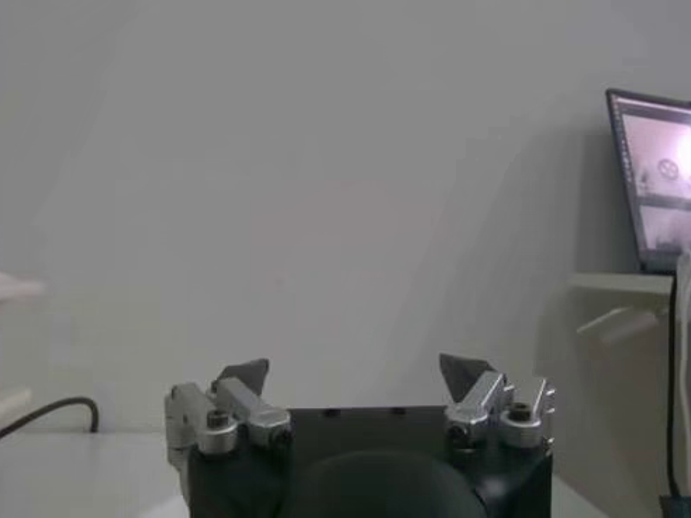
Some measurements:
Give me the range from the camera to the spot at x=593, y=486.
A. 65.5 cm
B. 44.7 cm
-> A
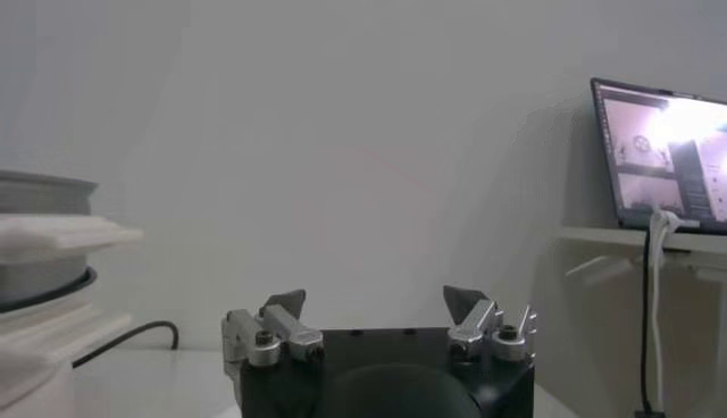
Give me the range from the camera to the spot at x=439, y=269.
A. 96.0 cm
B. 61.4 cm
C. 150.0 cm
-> B
